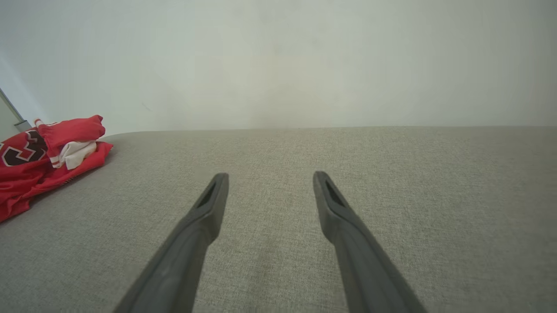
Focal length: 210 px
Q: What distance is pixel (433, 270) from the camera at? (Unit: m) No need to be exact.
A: 0.14m
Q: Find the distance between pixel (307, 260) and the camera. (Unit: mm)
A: 158mm
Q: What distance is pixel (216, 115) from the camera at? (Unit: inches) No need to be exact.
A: 23in
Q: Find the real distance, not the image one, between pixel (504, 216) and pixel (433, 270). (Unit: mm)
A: 82mm
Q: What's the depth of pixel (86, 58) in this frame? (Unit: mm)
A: 607mm
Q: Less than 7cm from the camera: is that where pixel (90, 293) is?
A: No
